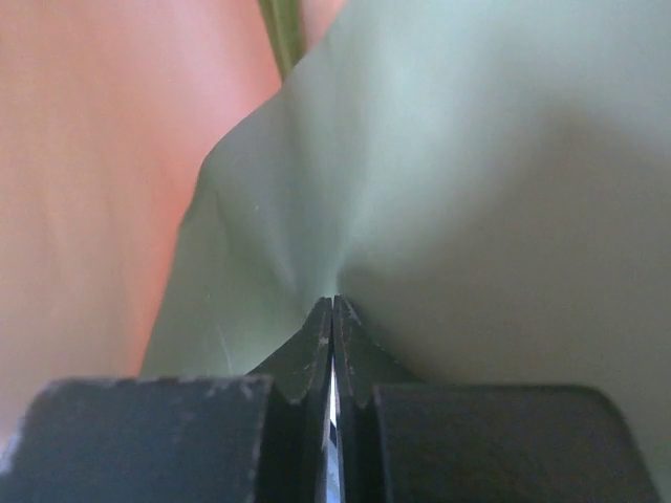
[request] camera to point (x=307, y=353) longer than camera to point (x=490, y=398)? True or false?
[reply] true
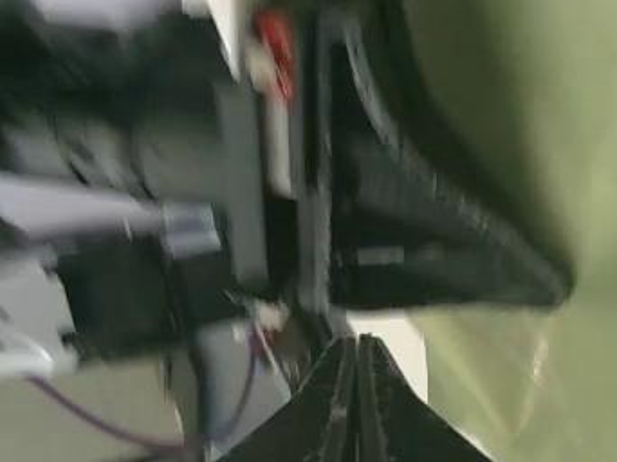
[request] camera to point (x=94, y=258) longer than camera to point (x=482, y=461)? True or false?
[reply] true
